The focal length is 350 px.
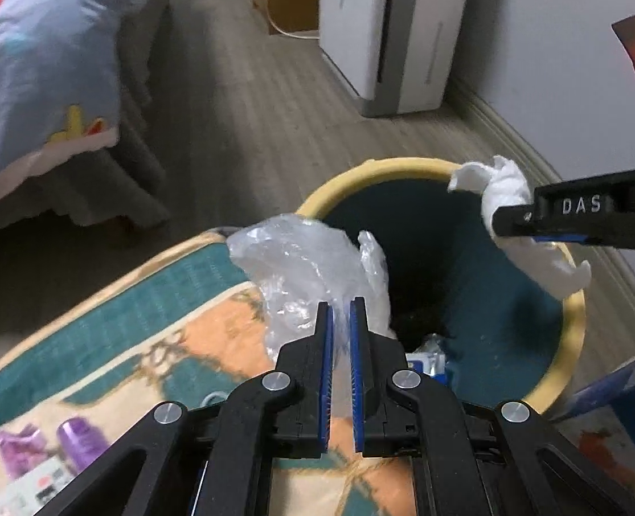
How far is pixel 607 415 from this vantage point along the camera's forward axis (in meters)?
0.274

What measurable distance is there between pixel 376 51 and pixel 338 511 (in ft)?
2.591

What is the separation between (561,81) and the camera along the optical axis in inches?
19.58

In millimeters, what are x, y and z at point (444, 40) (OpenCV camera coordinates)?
(293, -506, 667)

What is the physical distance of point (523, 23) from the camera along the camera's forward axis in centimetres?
51.7

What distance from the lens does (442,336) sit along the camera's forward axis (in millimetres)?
436

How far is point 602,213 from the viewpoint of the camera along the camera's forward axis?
90 mm

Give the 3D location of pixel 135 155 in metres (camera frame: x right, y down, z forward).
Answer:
(-0.286, -0.152, 0.476)

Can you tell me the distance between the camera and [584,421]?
0.317 metres

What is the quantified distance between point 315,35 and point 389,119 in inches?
23.92

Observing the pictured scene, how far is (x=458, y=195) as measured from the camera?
0.330 m

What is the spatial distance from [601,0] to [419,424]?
70.2 centimetres

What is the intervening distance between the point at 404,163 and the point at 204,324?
230 millimetres

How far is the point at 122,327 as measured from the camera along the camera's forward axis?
0.260 metres

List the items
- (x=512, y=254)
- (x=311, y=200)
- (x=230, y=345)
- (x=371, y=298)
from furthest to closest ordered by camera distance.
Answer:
(x=311, y=200)
(x=230, y=345)
(x=512, y=254)
(x=371, y=298)

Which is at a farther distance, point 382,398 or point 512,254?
point 512,254

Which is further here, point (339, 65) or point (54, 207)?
point (339, 65)

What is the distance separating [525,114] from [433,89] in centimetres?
25.6

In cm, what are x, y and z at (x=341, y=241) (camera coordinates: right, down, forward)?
(1.0, -0.7, 14.5)

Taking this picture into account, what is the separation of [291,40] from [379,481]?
131.3cm

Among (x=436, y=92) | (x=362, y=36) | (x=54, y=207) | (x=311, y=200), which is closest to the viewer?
(x=311, y=200)

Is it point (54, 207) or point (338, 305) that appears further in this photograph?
point (54, 207)

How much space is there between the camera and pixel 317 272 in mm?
141
